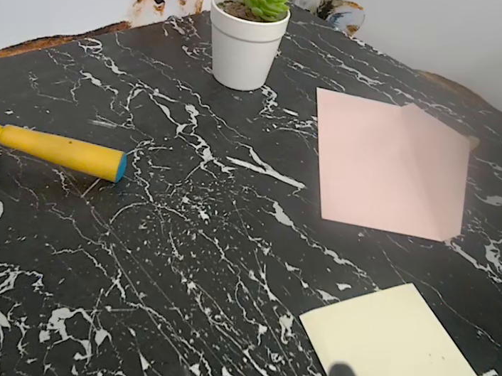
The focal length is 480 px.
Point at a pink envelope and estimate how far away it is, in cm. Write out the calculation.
Position in the image: (393, 159)
Edge pixels: (319, 154), (465, 179)
Size in the image = √((465 - 319)² + (179 - 154)²) = 148 px
Physical size ≈ 15.7 cm
Depth = focal length · physical size / size in the image = 480 · 15.7 / 148 = 50.9 cm
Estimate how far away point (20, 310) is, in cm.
30.7
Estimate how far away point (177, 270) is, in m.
0.354
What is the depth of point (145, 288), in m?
0.338
